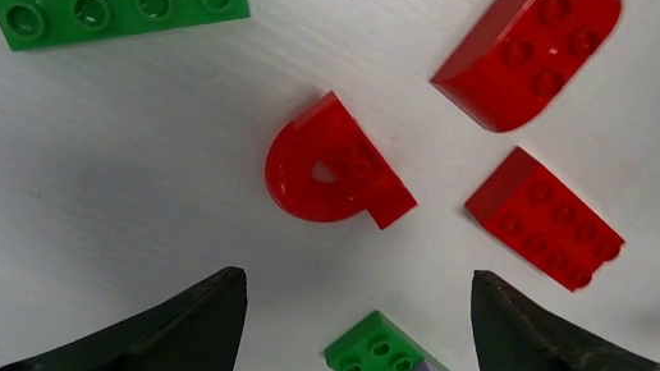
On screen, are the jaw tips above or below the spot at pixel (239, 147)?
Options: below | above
below
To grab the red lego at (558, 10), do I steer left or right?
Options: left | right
right
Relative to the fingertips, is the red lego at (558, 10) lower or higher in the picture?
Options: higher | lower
higher
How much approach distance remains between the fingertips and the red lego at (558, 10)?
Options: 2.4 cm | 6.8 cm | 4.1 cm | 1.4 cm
6.8 cm
